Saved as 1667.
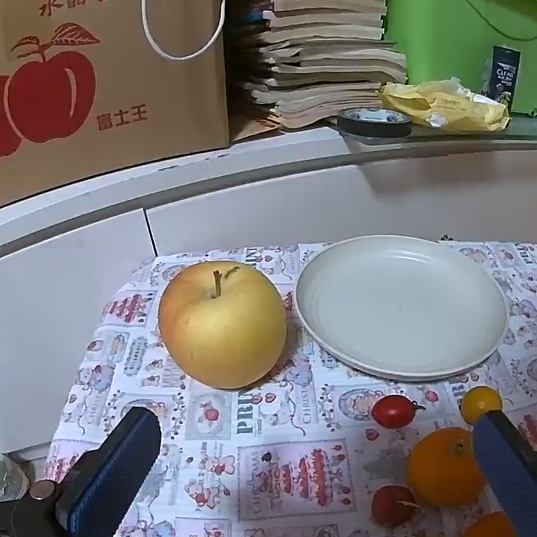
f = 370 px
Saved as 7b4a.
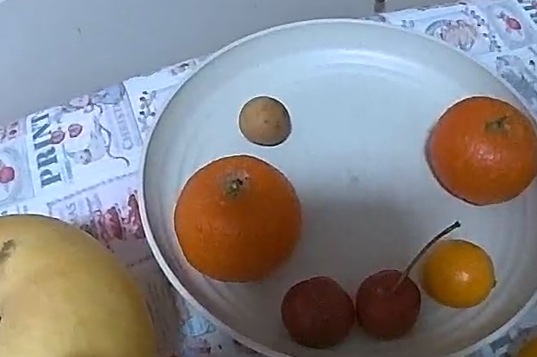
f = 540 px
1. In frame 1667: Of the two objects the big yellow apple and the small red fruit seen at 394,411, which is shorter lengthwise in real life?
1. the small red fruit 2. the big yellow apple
1
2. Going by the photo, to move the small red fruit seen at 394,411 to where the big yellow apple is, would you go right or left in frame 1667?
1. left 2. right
1
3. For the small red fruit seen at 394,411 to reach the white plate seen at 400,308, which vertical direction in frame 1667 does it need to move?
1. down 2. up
2
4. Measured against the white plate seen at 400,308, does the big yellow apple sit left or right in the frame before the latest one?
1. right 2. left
2
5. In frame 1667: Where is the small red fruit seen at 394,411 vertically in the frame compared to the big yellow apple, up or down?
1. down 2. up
1
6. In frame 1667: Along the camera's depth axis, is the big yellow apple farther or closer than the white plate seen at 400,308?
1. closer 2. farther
1
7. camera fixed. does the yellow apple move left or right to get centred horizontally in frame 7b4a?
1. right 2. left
1
